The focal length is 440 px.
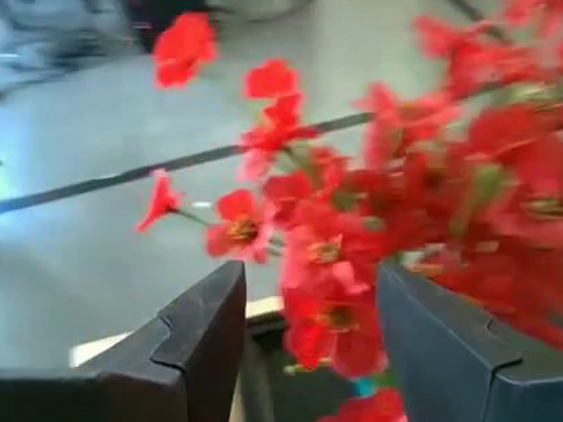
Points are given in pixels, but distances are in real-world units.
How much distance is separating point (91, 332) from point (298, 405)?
4.293ft

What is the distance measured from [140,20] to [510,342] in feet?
9.518

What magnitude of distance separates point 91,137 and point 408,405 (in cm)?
237.9

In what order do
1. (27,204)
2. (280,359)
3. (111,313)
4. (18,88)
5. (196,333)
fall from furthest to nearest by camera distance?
1. (18,88)
2. (27,204)
3. (111,313)
4. (280,359)
5. (196,333)

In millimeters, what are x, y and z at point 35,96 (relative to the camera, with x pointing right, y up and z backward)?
(-1452, 677, -2555)

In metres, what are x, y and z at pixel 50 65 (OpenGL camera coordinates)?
(-1.491, 0.941, -2.791)

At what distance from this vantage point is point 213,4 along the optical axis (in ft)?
9.299

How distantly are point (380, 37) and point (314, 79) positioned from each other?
0.515 m

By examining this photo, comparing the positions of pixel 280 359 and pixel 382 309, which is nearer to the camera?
pixel 382 309

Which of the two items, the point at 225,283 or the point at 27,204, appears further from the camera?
the point at 27,204

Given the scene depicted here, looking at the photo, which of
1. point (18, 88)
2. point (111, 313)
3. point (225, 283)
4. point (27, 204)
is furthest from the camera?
point (18, 88)

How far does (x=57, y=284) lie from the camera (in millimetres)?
1631

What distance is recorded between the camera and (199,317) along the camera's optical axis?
73 millimetres

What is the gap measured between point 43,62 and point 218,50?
3.889ft

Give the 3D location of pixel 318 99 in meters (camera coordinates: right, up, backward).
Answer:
(0.183, 0.550, -2.159)

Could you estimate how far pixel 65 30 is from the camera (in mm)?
2900

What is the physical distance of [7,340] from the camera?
1504 mm

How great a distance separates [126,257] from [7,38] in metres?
2.346

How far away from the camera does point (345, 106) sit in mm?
2086

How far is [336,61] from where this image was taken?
2.355 meters

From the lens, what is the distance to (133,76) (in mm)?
2558

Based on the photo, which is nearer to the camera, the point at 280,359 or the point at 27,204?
the point at 280,359

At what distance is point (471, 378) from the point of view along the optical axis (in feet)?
0.215
